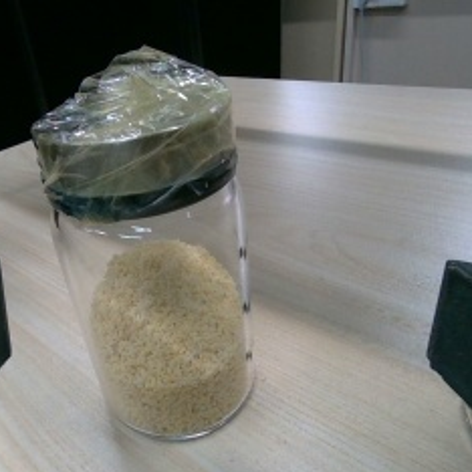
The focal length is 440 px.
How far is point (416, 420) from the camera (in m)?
0.149
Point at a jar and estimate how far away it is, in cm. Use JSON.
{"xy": [136, 142], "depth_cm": 10.0}
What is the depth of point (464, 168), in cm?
30.4
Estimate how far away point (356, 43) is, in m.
1.586
